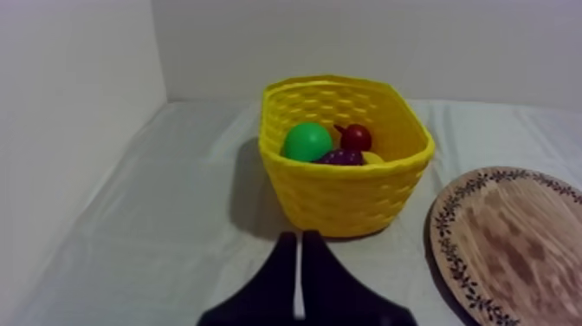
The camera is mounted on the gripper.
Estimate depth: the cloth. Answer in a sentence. It's roughly 14.9 inches from the lens.
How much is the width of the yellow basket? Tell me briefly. Around 6.7 inches, I'd say.
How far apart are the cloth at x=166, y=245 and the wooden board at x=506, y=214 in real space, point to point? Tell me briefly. Looks like 17.3 inches.
